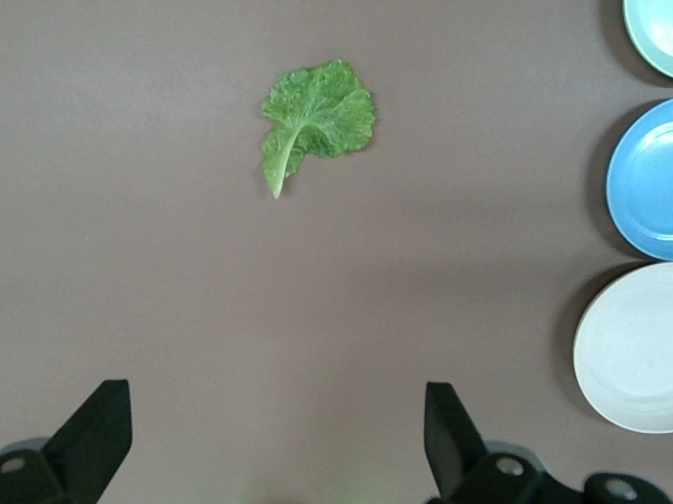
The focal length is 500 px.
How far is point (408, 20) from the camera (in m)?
0.581
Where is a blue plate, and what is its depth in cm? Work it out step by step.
Position in the image: (662, 180)
Edge pixels: (662, 104), (662, 259)
Size in the image = 259 - 104 = 155 px
Physical size: about 18.5 cm
Distance = focal length * physical size / size in the image = 500 * 18.5 / 155 = 59.7 cm
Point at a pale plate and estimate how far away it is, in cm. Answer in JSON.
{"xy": [647, 332], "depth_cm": 62.7}
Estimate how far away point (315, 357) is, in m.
0.651
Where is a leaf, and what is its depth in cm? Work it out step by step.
Position in the image: (320, 109)
Edge pixels: (262, 145), (363, 87)
Size in the image = sqrt((363 - 262)^2 + (145 - 87)^2) = 116 px
Physical size: about 13.7 cm
Distance = focal length * physical size / size in the image = 500 * 13.7 / 116 = 59.1 cm
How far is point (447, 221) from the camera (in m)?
0.620
